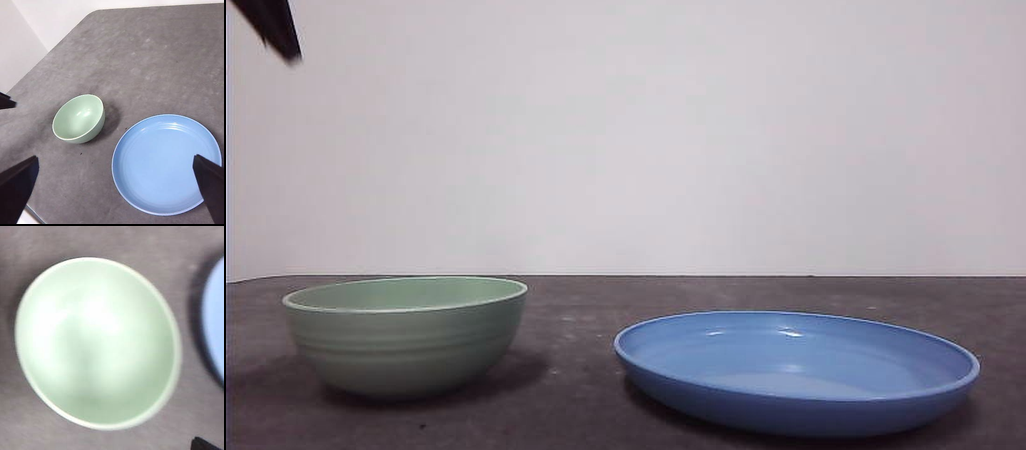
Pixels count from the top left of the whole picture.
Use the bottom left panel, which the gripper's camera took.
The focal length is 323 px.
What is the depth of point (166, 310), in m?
0.28
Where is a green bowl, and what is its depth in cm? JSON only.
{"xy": [97, 342], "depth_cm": 31.1}
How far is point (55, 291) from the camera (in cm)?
26.9
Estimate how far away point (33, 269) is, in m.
0.31
